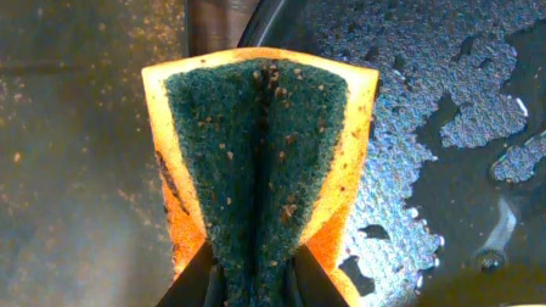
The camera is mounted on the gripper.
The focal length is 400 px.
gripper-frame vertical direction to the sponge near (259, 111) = up
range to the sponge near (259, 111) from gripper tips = 3.6 cm
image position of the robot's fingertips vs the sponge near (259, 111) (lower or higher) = lower
